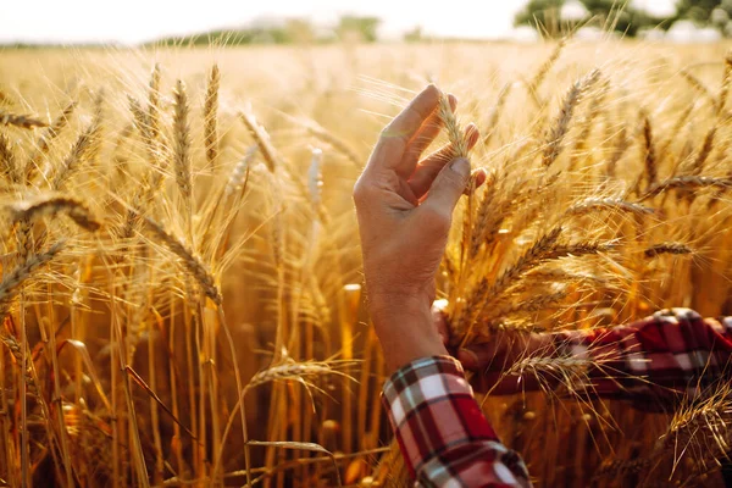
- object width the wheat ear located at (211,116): 1.2 cm.
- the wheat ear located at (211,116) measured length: 8.5 cm.
